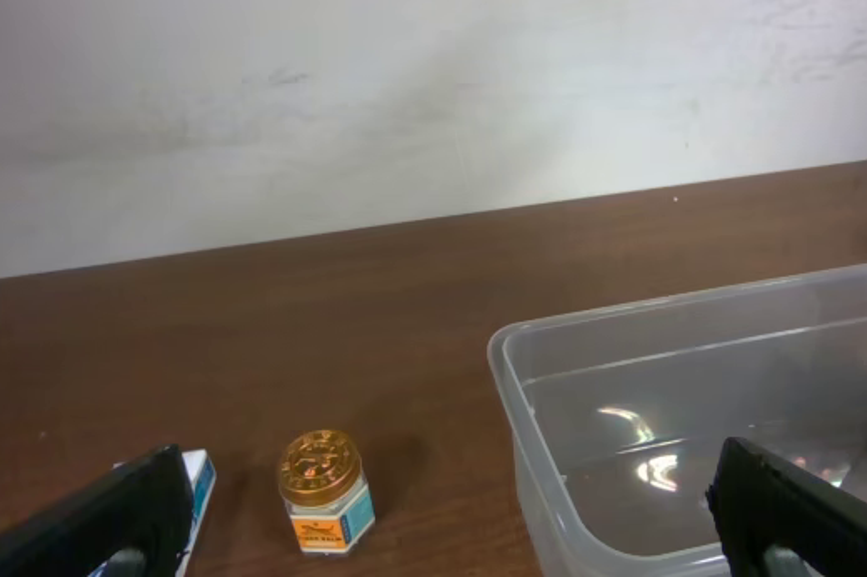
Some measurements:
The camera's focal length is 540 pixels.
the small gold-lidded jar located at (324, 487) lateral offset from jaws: left 6.0 cm
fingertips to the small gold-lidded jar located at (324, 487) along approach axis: 10.8 cm
